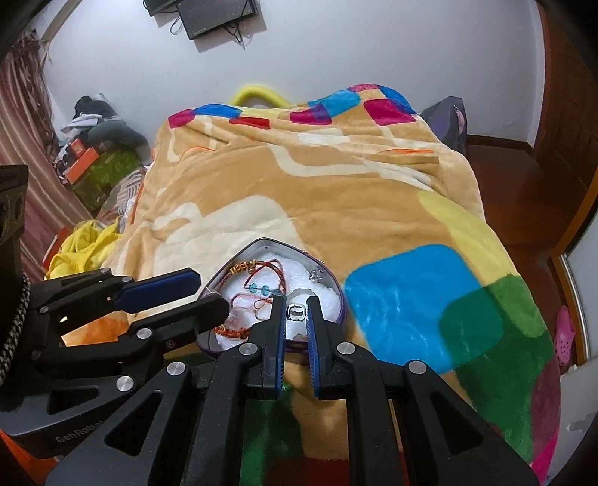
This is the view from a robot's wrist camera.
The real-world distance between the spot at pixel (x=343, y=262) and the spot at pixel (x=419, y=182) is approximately 18 centimetres.
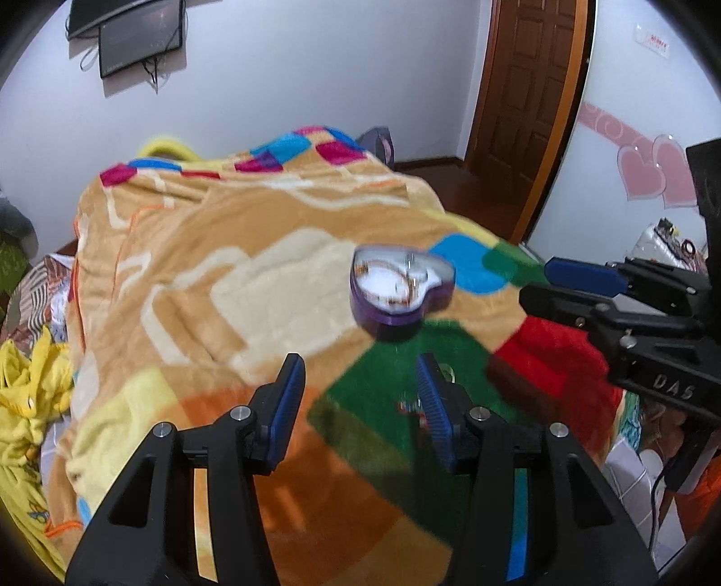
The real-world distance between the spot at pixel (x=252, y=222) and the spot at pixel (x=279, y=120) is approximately 120 centimetres.
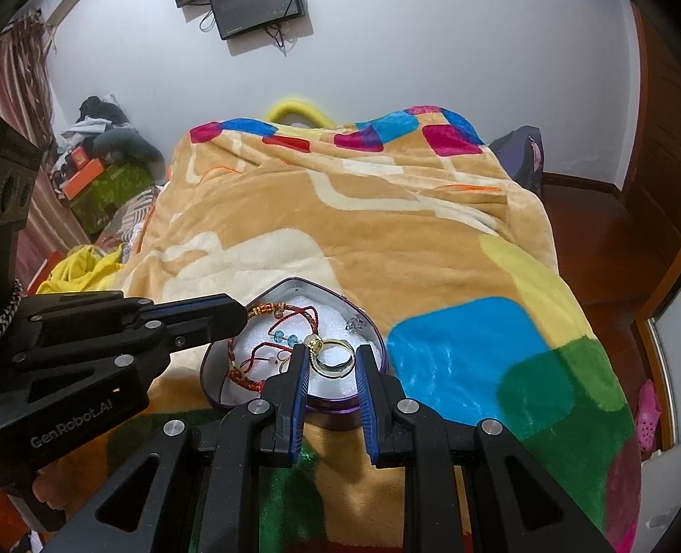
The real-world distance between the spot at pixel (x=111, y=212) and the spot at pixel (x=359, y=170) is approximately 123 centimetres.
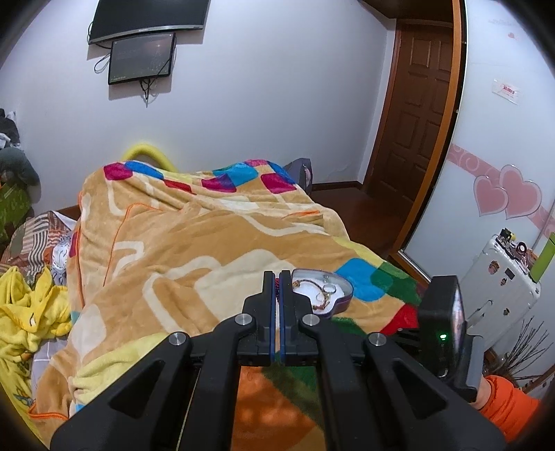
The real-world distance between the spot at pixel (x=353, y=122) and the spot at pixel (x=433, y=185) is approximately 111 centimetres.
